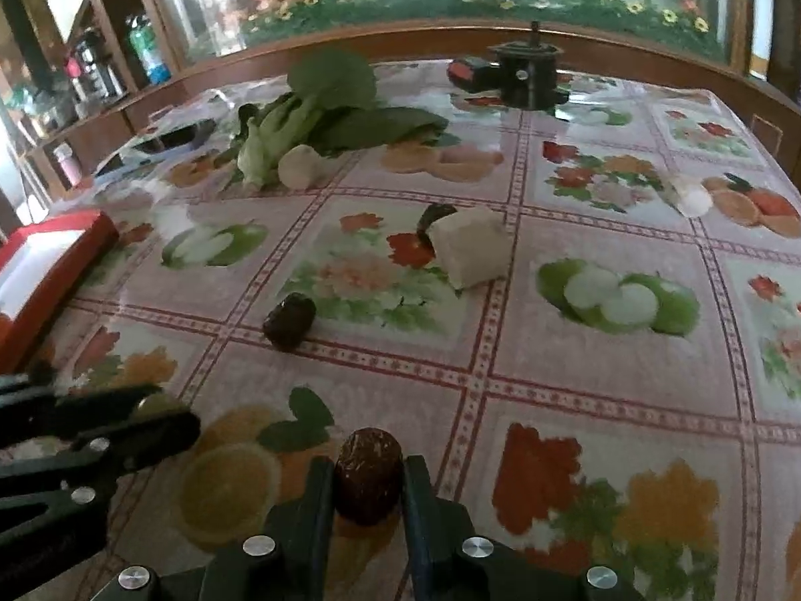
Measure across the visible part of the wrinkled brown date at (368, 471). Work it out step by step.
Actual size ≈ 2.9 cm
Endpoints: (368, 428), (368, 525)
Size in pixels = 525 - 428 = 97 px
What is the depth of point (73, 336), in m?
0.227
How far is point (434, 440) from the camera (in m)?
0.144
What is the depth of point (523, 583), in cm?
6.6
